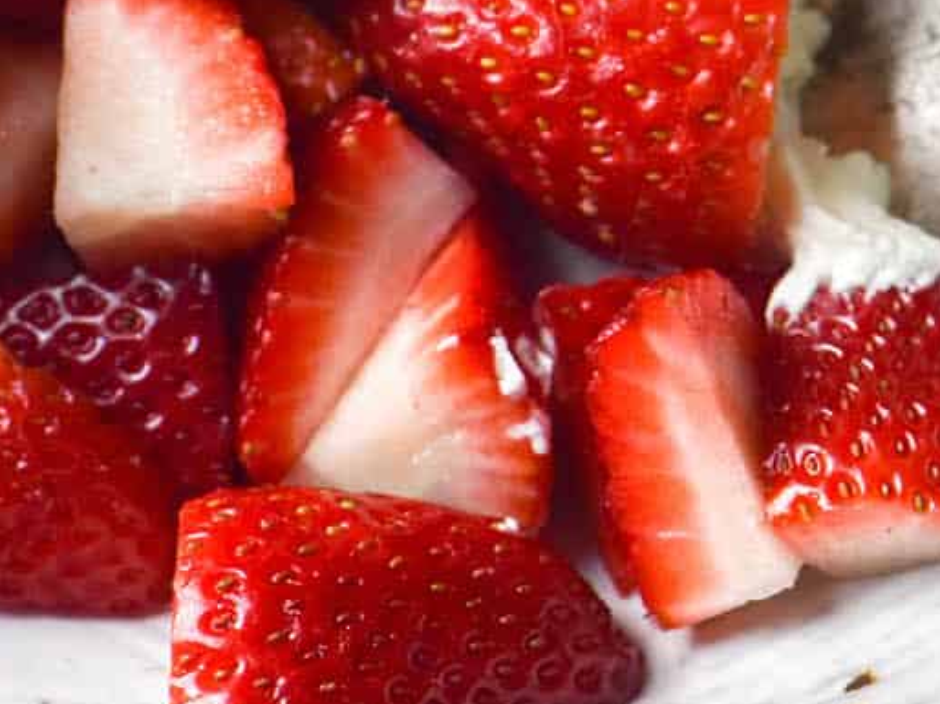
Measured from the camera, the red strawberry at (368,657) is 34 centimetres away.
A string stretched from the red strawberry at (368,657) to the spot at (853,512) would measure 4 centimetres.
The real-world distance between the spot at (662,531) and the spot at (180,403) is approximately 4 centimetres.
In this image, the depth of the spot at (180,403) is roughly 36 centimetres.
